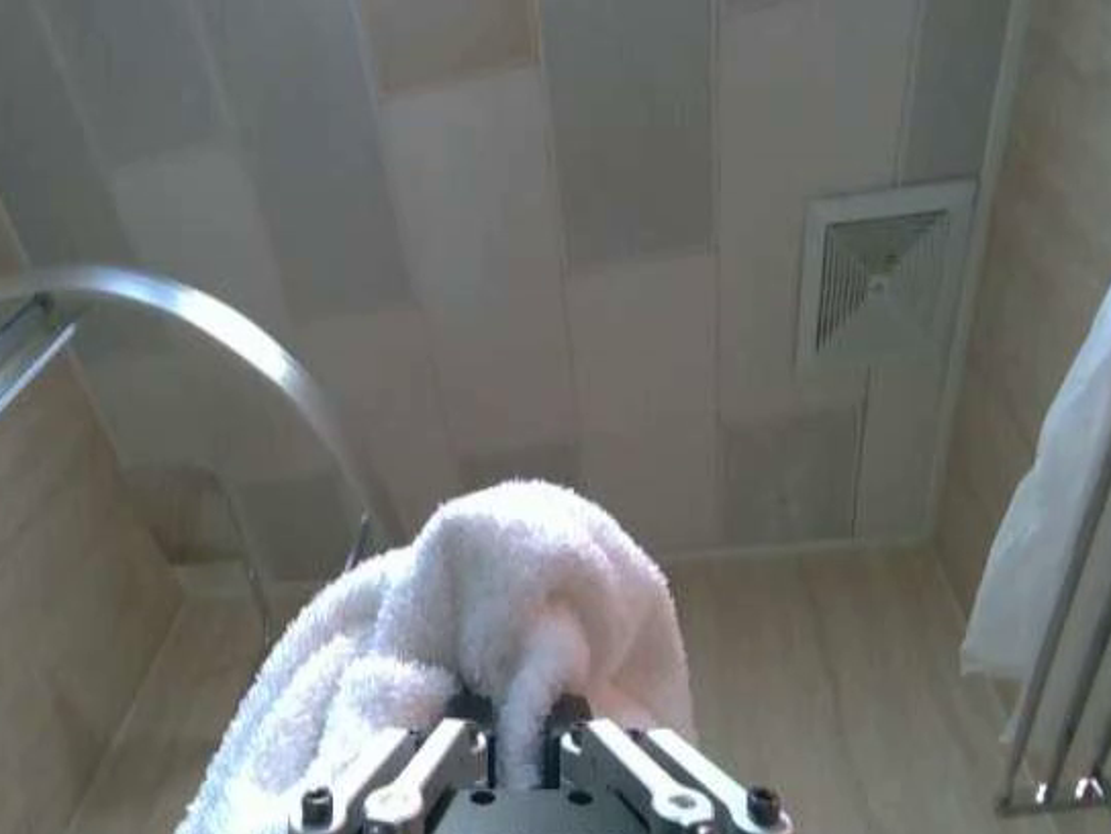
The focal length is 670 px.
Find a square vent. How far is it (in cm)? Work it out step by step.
Pixel: (881, 252)
Endpoints: (804, 270), (959, 280)
Apparent span = sqrt((959 - 804)**2 + (280 - 270)**2) = 155 px
Real span ~ 28.0 cm
Distance from the camera = focal length * real span / apparent span = 670 * 28.0 / 155 = 121.0 cm
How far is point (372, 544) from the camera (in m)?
1.17
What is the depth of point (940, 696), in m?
1.27
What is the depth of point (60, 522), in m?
1.49
